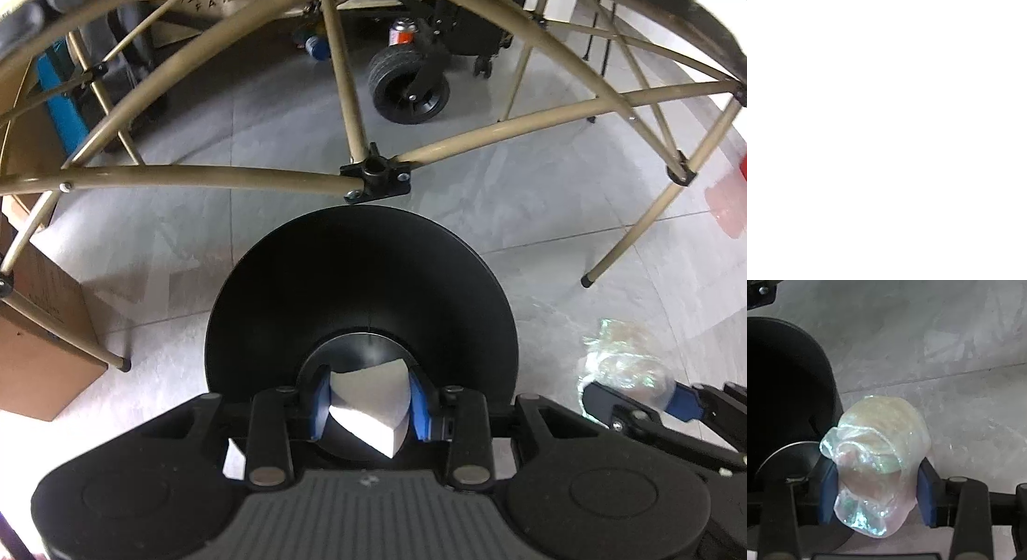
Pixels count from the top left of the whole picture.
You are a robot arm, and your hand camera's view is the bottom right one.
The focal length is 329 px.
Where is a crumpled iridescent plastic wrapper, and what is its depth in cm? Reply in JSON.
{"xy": [876, 457], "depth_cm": 12.2}
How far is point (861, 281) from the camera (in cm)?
74.5
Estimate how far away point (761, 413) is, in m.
0.446
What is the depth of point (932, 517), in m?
0.096
